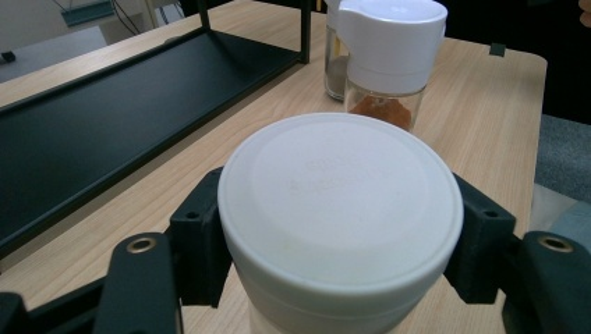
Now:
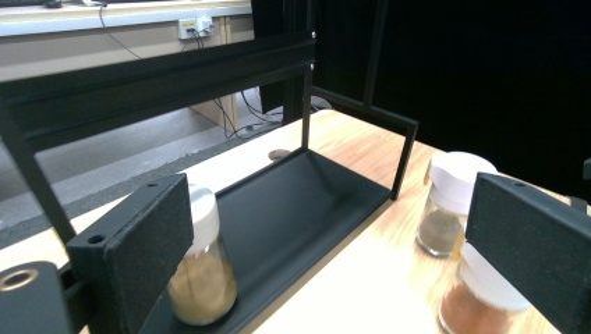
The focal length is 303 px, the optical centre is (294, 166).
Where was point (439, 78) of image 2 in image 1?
out of view
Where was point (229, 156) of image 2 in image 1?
[116, 46]
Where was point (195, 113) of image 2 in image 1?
hidden
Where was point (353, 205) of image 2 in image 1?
[257, 69]
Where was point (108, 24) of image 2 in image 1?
out of view
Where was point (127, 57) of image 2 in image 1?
out of view
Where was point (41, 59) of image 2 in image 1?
out of view
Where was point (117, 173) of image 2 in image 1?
hidden
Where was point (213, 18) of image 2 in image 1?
out of view
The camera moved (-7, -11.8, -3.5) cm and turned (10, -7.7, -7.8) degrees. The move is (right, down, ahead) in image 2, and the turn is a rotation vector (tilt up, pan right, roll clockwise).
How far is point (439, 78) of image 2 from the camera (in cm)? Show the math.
Same point in image 1: out of view, so can't triangulate
Depth by eye ≈ 77.1 cm
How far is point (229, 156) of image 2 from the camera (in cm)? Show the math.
Same point in image 1: (116, 46)
Lens distortion: small
Without the rotation = (116, 46) rotated by (-10, 7.7, 7.8) degrees = (187, 91)
Disparity in y = 91 − 156 = -65 px
Pixels from centre = 91 − 166 = -75 px
Depth = (focal length × move down − pixels from centre × move ahead) / disparity = (303 × (-11.8) − (-75) × (-3.5)) / (-65) = (-3575.4 − 262.5) / (-65) = -3837.9 / (-65) = 59.0 cm
